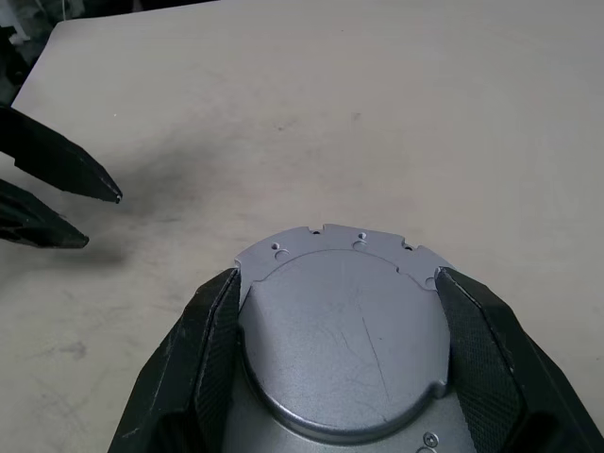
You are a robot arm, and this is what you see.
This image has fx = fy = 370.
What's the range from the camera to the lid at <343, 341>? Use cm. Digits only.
9.0

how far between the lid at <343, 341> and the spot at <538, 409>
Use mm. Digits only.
41

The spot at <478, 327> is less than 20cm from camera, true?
Yes

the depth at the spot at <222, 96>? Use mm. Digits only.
282

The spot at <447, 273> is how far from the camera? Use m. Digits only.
0.099

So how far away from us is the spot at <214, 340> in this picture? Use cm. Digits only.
7.7

